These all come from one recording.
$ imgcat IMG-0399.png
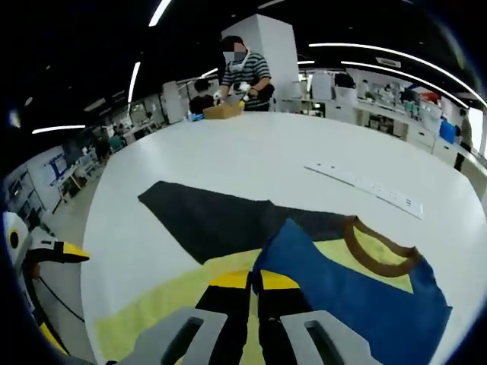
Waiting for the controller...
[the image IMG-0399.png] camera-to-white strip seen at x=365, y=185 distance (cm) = 27.8
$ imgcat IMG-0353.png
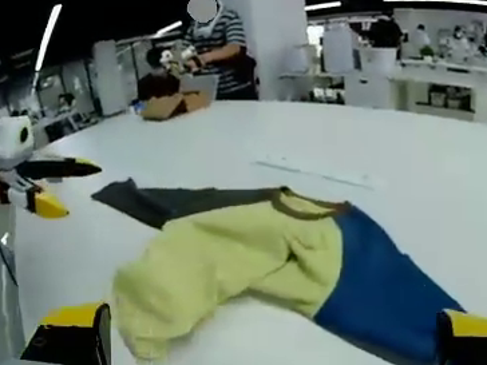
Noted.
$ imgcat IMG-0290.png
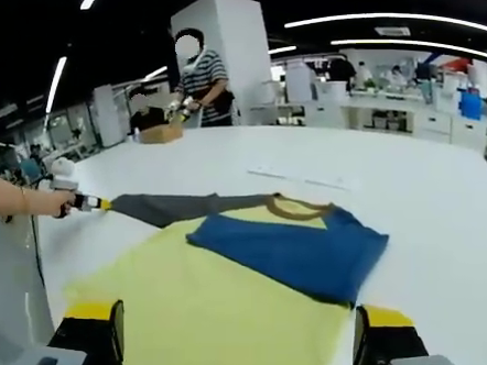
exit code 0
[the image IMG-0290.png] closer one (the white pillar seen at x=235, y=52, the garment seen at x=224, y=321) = garment
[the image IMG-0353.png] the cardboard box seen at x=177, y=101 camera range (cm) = 136.1
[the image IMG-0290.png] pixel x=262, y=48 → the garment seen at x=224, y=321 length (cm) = 356.5
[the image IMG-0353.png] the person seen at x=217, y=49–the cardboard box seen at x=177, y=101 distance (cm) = 55.5
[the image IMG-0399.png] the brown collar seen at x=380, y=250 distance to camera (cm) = 15.6
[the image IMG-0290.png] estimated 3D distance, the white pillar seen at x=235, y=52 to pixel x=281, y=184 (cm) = 273.7
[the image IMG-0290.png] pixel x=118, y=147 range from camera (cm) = 158.7
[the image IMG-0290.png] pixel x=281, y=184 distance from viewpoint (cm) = 54.6
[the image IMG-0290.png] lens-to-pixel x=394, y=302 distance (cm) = 20.1
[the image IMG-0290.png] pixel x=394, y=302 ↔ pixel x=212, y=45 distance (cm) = 313.0
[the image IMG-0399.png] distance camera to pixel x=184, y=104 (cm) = 458.1
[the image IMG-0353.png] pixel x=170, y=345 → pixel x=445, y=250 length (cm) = 34.5
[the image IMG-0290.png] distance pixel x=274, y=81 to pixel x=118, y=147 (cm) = 188.9
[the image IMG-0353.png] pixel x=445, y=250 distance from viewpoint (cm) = 29.1
